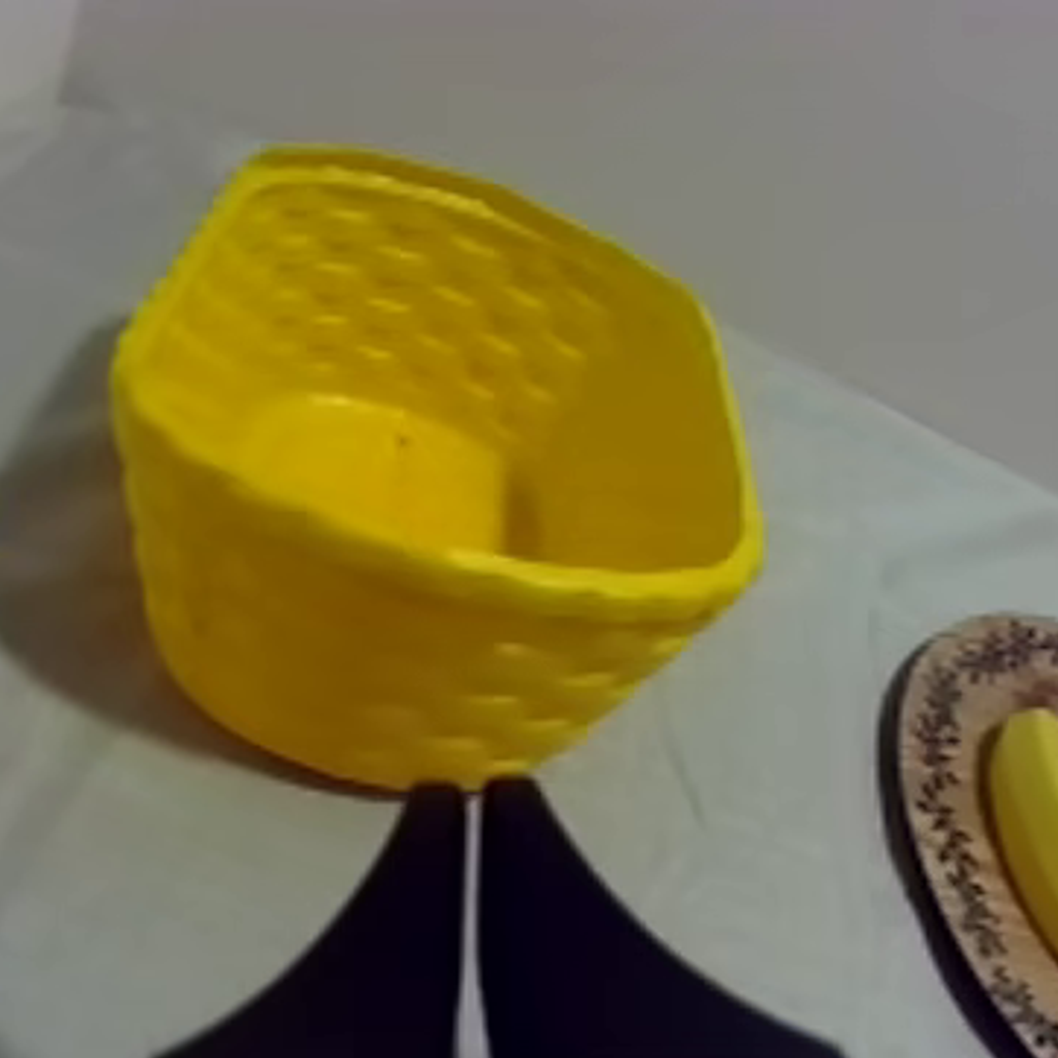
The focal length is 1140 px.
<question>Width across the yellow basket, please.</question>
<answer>0.176 metres</answer>
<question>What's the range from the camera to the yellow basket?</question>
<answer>0.469 metres</answer>
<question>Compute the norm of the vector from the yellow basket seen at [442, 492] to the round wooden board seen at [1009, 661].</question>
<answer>0.284 metres</answer>
